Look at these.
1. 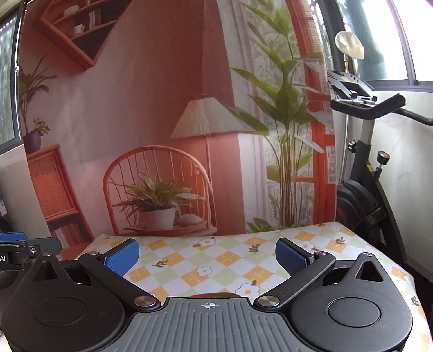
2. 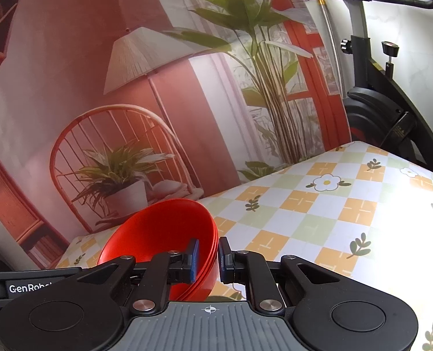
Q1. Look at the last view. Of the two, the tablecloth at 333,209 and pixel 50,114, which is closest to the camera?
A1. the tablecloth at 333,209

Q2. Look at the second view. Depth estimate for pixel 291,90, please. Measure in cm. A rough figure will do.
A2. 54 centimetres

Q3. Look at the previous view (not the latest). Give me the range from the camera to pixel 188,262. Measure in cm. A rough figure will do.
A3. 56 centimetres

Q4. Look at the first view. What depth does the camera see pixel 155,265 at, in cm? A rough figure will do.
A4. 55 centimetres

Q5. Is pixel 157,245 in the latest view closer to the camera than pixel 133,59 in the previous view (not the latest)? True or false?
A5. true

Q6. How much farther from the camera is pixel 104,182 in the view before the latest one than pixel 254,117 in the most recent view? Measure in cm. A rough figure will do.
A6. 14 centimetres

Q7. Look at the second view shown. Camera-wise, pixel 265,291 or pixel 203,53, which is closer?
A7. pixel 265,291

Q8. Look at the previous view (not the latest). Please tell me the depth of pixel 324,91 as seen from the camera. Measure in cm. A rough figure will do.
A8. 68 centimetres

